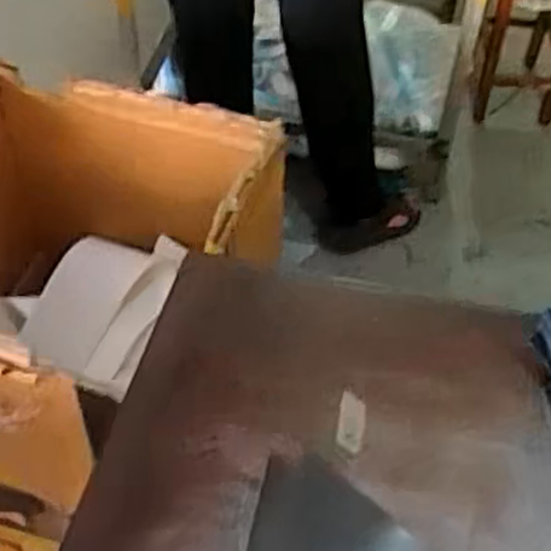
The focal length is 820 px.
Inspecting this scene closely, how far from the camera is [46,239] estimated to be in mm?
1319

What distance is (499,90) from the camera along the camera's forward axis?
2.148 metres

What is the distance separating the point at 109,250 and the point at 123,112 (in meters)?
0.277

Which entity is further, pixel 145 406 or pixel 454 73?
pixel 454 73

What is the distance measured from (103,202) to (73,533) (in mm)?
771

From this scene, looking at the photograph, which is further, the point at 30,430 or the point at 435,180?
the point at 435,180

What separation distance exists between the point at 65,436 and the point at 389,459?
1.502ft

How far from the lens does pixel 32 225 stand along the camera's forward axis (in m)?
1.305

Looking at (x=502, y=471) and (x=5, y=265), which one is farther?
(x=5, y=265)

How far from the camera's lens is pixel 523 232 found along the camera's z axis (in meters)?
1.894

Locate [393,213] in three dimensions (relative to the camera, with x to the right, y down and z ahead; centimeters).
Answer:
(26.1, -14.0, 178.0)

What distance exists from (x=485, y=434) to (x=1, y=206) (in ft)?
2.986

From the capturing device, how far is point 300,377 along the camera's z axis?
640 mm

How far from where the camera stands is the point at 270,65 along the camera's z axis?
6.221 feet

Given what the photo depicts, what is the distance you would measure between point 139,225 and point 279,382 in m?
0.703

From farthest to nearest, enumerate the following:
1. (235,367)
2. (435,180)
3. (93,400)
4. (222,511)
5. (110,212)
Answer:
(435,180), (110,212), (93,400), (235,367), (222,511)

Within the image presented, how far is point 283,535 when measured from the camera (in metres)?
0.555

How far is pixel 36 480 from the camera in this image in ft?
3.474

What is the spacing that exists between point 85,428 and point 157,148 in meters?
0.420

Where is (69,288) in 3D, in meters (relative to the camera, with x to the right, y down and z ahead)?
(-0.319, 0.016, 1.310)

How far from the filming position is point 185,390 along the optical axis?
62.7cm

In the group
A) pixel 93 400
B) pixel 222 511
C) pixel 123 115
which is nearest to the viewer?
pixel 222 511

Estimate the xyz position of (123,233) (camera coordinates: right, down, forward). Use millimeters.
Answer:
(-237, -69, 1310)
